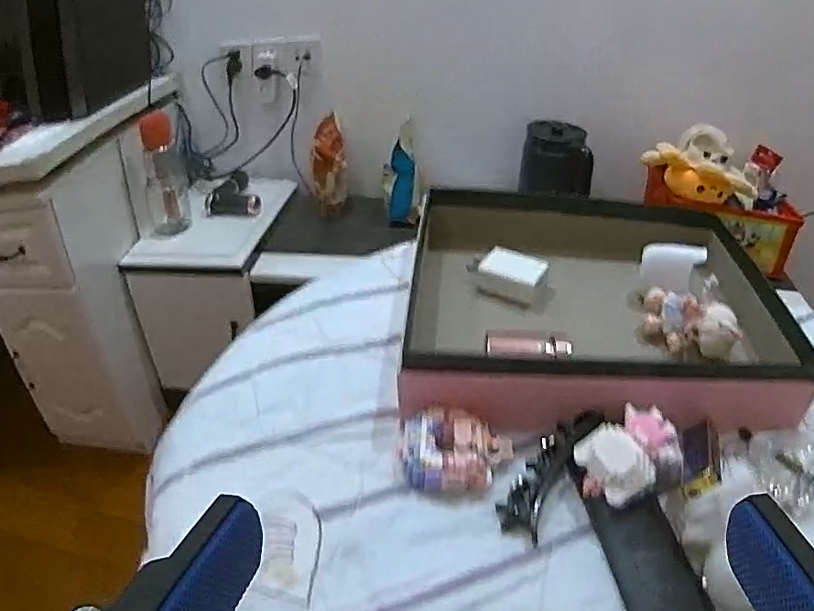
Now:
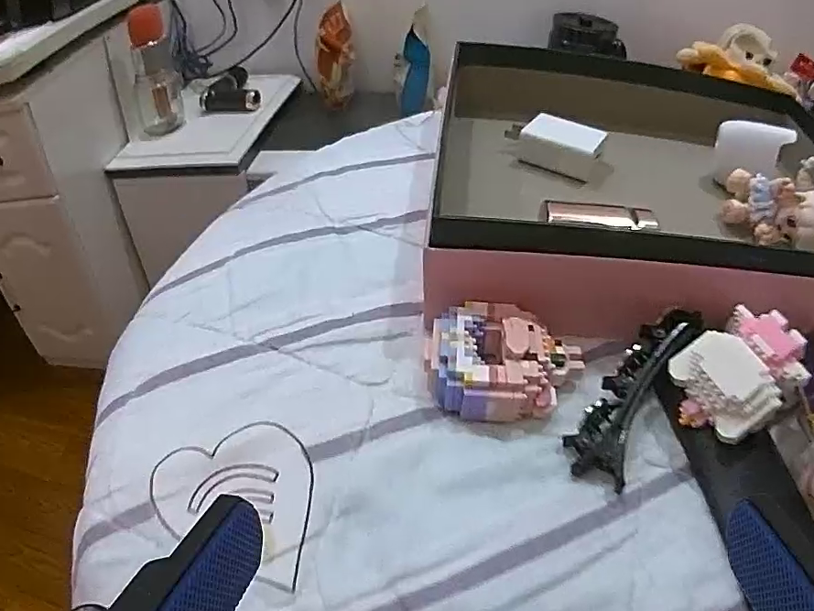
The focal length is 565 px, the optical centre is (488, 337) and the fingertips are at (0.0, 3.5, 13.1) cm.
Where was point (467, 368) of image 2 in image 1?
[427, 456]
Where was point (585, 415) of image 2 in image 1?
[511, 490]
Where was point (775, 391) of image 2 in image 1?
[649, 470]
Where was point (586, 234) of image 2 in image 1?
[515, 361]
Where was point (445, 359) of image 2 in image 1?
[412, 450]
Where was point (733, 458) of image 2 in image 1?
[621, 518]
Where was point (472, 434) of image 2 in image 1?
[432, 503]
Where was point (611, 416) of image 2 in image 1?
[530, 490]
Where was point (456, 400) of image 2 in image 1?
[420, 479]
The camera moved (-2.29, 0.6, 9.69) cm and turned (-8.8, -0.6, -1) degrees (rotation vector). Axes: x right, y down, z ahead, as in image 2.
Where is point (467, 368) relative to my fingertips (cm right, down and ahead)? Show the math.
In image 1: (427, 456)
Lens distortion: small
Corrected for the turn = (427, 456) rotated by (8.8, 0.6, 1) degrees = (433, 366)
Parallax in x = 433 − 467 = -34 px
Pixels from centre = 433 − 488 = -55 px
Depth = (focal length × move right − pixels from centre × move ahead) ÷ parallax = (565 × (-2.29) − (-55) × 9.69) ÷ (-34) = (-1293.85 − (-532.95)) ÷ (-34) = -760.9 ÷ (-34) = 22.4 cm
Right of the camera = (x − centre x) × depth ÷ focal length = (467 − 488) × 22.4 ÷ 565 = -0.8 cm
Down from the camera = (y − centre y) × depth ÷ focal length = (368 − 337) × 22.4 ÷ 565 = 1.2 cm
From the fingertips = (right, down, depth) − fingertips = (-0.8, 1.2, 22.4) − (0.0, 3.5, 13.1) = (-0.8, -2.3, 9.3) cm
Between the fingers? no
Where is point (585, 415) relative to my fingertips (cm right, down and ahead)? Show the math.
In image 1: (511, 490)
Lens distortion: small
Corrected for the turn = (511, 490) rotated by (8.8, 0.6, 1) degrees = (514, 400)
Parallax in x = 514 − 585 = -71 px
Pixels from centre = 514 − 488 = 26 px
Depth = (focal length × move right − pixels from centre × move ahead) ÷ parallax = (565 × (-2.29) − 26 × 9.69) ÷ (-71) = (-1293.85 − 251.94) ÷ (-71) = -1545.79 ÷ (-71) = 21.8 cm
Right of the camera = (x − centre x) × depth ÷ focal length = (585 − 488) × 21.8 ÷ 565 = 3.7 cm
Down from the camera = (y − centre y) × depth ÷ focal length = (415 − 337) × 21.8 ÷ 565 = 3.0 cm
From the fingertips = (right, down, depth) − fingertips = (3.7, 3.0, 21.8) − (0.0, 3.5, 13.1) = (3.7, -0.5, 8.7) cm
Between the fingers? no
